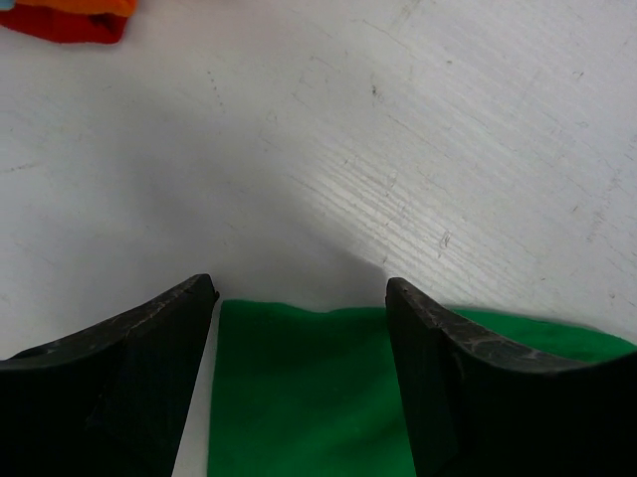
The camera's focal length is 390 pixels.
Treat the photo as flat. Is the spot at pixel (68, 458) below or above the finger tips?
below

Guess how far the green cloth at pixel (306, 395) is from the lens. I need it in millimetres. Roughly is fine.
160 mm

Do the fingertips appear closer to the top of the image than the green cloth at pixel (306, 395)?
yes

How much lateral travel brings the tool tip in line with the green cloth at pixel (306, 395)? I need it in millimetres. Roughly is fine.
4 mm to the right

